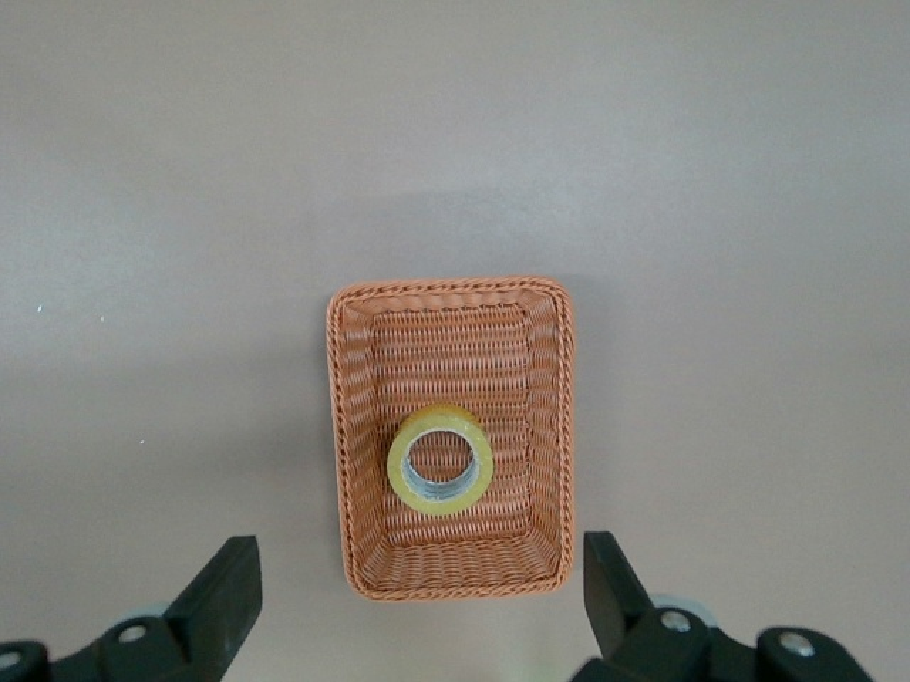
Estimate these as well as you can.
Prompt: Comparing the tape with the basket near (485, 347), which is smaller in real life?
Response: The tape

Prompt: in the photo, does the basket near (485, 347) have to go down or up to get to the tape?
Response: Down

